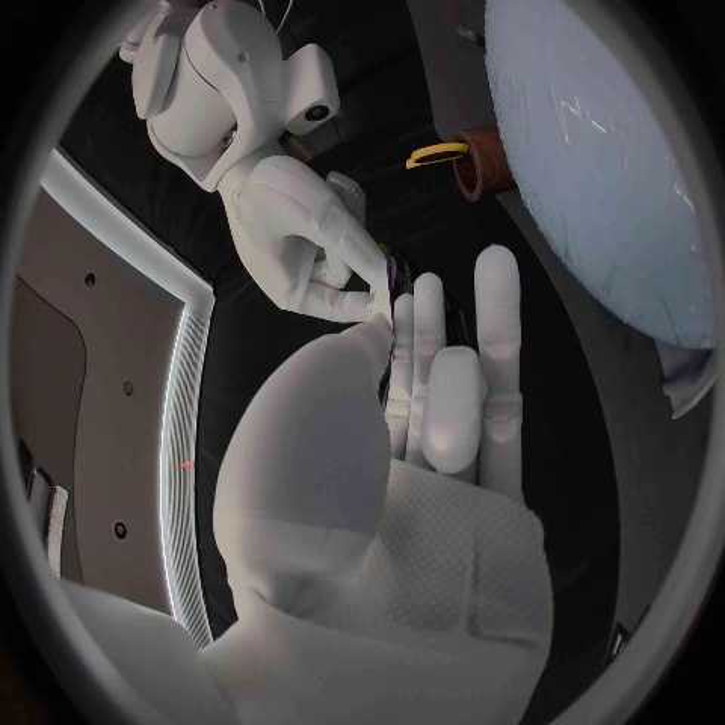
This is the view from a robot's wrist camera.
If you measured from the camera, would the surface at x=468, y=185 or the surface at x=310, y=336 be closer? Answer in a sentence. I'd say the surface at x=468, y=185.
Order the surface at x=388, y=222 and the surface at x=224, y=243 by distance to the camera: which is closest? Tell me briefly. Looks like the surface at x=388, y=222.
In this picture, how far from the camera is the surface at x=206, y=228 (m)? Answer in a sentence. The depth is 0.963 metres.
